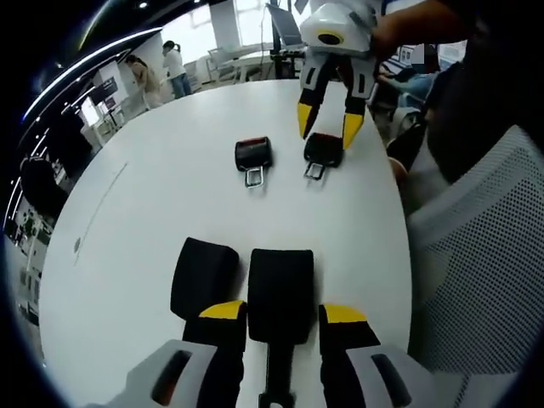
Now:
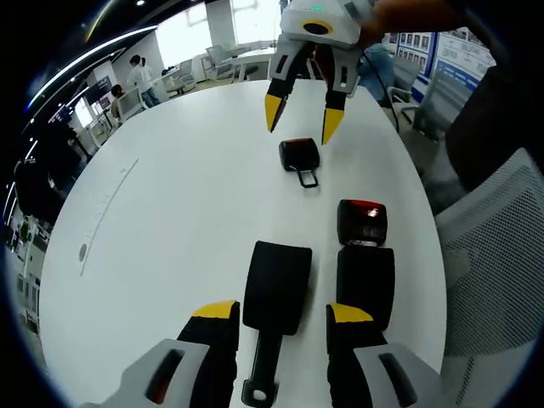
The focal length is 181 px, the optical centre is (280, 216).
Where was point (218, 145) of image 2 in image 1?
[189, 149]
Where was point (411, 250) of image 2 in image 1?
[368, 256]
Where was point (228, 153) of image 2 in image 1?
[195, 156]
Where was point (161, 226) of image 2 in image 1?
[134, 223]
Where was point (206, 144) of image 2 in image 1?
[180, 148]
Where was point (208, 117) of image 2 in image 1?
[189, 121]
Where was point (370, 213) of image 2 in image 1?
moved
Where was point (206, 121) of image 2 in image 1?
[186, 125]
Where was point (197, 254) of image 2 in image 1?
[155, 248]
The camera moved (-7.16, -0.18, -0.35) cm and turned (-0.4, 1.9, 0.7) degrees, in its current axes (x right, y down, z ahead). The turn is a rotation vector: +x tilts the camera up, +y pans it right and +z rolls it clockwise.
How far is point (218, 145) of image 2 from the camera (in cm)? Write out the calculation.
In image 1: (189, 149)
Lens distortion: too large to triangulate
Estimated depth ≈ 28.5 cm
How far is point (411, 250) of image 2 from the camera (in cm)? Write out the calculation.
In image 1: (368, 256)
Lens distortion: too large to triangulate
Estimated depth ≈ 17.1 cm
